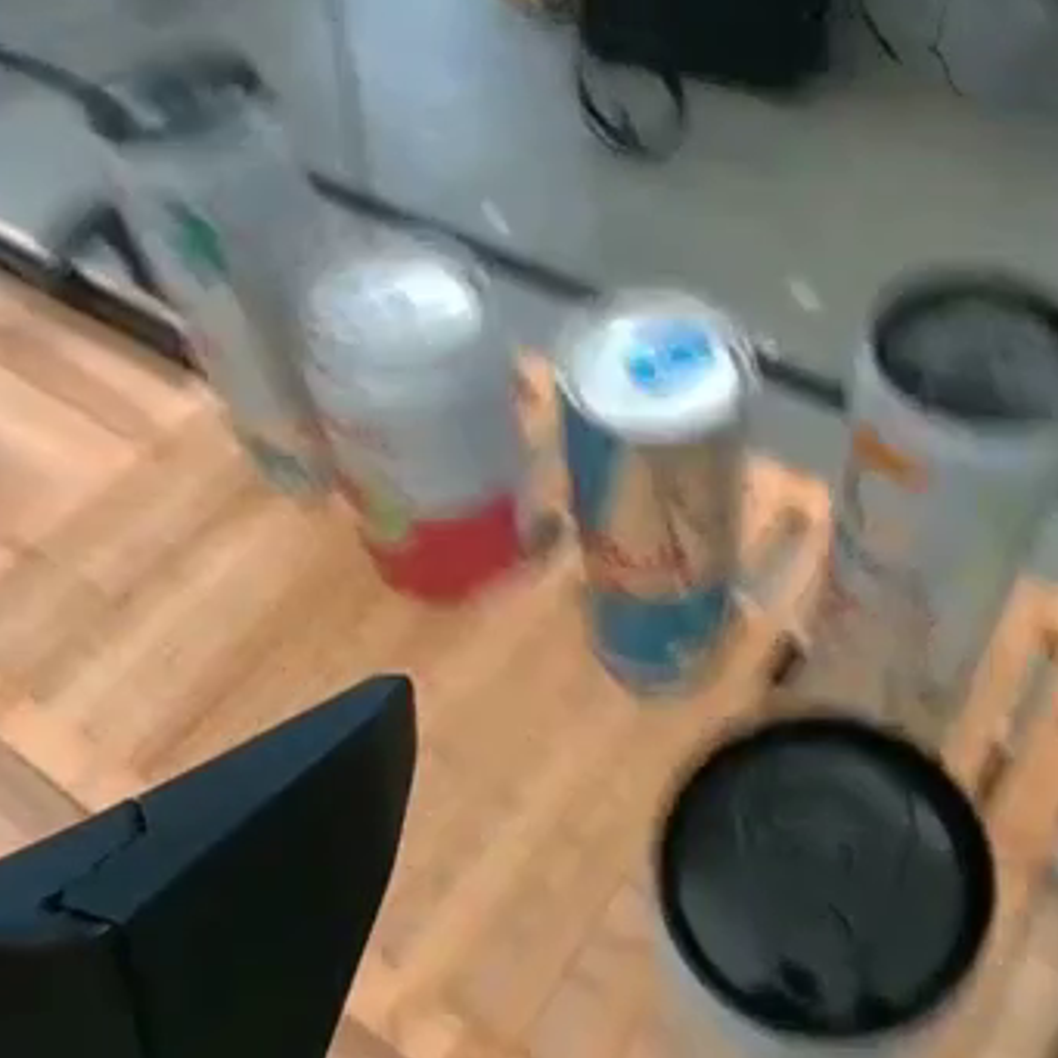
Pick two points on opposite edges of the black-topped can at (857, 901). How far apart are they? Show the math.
True size ≈ 5.3 cm
Edges: (659, 901), (994, 901)
Size in pixels = 994 − 659 = 335 px
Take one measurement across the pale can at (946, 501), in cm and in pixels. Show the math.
True size ≈ 5.0 cm
Edges: (847, 459), (1035, 539)
Size in pixels = √((1035 − 847)² + (539 − 459)²) = 204 px
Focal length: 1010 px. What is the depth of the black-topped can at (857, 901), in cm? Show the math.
Distance = focal length × true size ÷ size in pixels = 1010 × 5.3 ÷ 335 = 16.0 cm
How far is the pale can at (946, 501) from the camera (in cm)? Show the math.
Distance = focal length × true size ÷ size in pixels = 1010 × 5.0 ÷ 204 = 24.8 cm
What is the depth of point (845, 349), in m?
1.956
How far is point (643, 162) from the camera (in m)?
2.352
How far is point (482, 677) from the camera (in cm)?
35.7
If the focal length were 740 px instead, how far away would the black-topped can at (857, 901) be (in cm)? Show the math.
Distance = focal length × true size ÷ size in pixels = 740 × 5.3 ÷ 335 = 11.7 cm
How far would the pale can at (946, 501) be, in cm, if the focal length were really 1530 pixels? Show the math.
Distance = focal length × true size ÷ size in pixels = 1530 × 5.0 ÷ 204 = 37.5 cm
